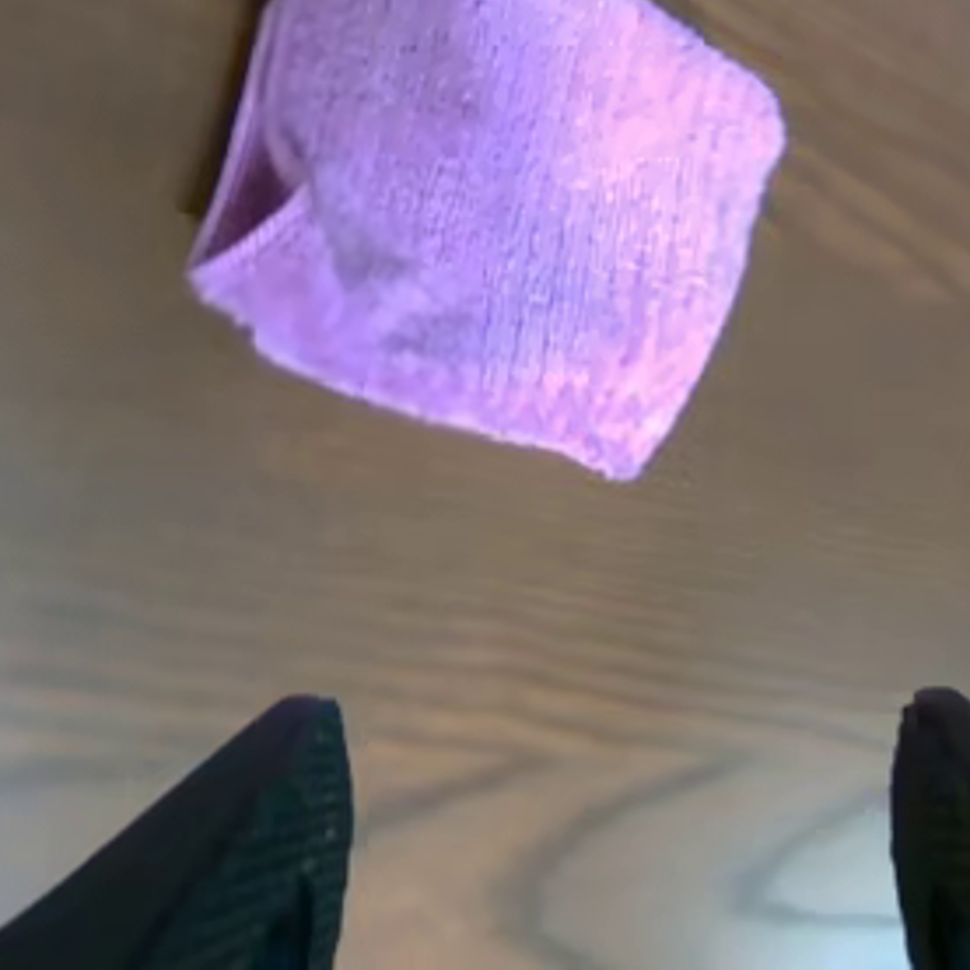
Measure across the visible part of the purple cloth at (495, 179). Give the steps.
Physical size ≈ 14.2 cm
Edge pixels: (248, 81), (739, 277)
Size in pixels = √((739 - 248)² + (277 - 81)²) = 529 px
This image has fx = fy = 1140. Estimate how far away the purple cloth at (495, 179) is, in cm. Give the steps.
Distance = focal length · physical size / size in pixels = 1140 · 14.2 / 529 = 30.6 cm
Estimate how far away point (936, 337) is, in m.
0.452
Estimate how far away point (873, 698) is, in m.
0.431
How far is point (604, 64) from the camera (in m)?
0.298
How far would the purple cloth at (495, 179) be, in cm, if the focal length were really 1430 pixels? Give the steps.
Distance = focal length · physical size / size in pixels = 1430 · 14.2 / 529 = 38.4 cm
